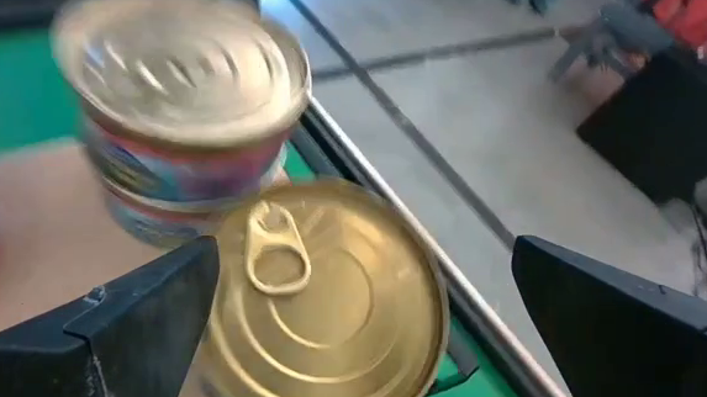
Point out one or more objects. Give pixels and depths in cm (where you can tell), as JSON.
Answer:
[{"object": "gold-topped tin", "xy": [314, 296]}, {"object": "silver-topped tin", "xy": [181, 86], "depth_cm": 14.1}]

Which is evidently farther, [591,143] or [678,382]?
[591,143]

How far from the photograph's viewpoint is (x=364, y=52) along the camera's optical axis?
220.2 cm

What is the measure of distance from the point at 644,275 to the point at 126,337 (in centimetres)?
228.1

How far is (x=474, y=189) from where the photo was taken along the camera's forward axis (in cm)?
183.6

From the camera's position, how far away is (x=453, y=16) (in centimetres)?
282.2

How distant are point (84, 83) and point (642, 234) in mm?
2456

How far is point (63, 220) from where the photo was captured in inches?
7.21

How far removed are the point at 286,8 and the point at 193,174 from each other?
2.38m

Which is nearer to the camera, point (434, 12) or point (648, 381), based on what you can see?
point (648, 381)

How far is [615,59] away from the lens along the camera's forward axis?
2627 mm

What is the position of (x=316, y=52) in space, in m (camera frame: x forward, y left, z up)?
(2.075, 0.195, 0.767)

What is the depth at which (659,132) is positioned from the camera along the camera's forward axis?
208.4cm

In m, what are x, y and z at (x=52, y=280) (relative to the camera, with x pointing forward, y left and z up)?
(0.168, 0.131, -0.036)

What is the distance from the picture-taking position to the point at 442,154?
190.6 centimetres

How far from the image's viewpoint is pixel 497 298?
1.51 m

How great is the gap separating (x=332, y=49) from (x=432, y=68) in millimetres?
615

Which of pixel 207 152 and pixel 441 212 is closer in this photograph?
pixel 207 152
